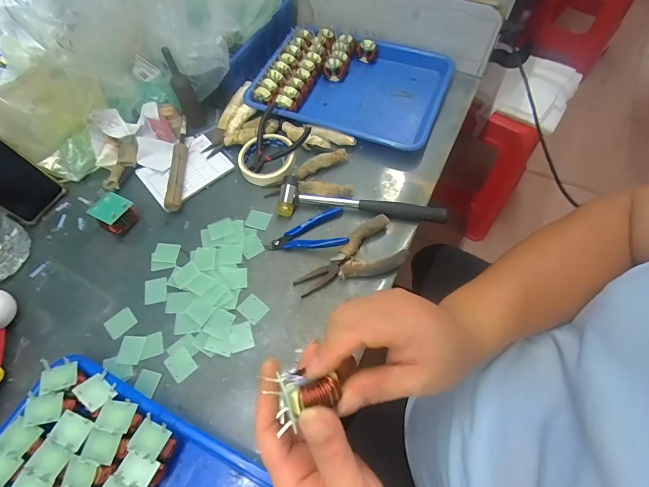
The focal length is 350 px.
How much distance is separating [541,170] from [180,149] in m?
1.44

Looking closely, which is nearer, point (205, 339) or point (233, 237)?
point (205, 339)

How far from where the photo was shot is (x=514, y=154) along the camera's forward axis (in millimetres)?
1047

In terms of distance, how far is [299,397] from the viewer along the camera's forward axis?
23.1cm

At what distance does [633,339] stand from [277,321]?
35.4 centimetres

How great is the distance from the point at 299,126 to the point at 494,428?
20.32 inches

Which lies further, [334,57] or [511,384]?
[334,57]

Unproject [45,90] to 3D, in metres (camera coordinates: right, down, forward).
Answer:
(-0.423, -0.232, 0.527)

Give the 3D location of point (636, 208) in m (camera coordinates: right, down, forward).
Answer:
(0.297, -0.033, 0.332)

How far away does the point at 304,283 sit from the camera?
1.570 feet

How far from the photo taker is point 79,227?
1.774ft

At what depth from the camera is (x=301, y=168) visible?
21.89 inches

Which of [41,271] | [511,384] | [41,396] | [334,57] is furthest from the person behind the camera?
[334,57]

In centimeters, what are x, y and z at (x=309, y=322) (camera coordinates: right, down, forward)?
(-2.0, 10.5, 45.8)

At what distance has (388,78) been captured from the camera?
67.5cm

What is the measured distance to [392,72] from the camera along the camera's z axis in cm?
67.9

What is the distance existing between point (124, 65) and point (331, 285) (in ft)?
1.62

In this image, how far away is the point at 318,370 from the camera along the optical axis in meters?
0.24

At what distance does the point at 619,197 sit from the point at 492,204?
0.94m

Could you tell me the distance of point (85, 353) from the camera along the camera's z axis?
0.45 metres

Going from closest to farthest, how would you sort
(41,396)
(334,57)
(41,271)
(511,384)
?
(511,384) < (41,396) < (41,271) < (334,57)

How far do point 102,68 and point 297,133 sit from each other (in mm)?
318
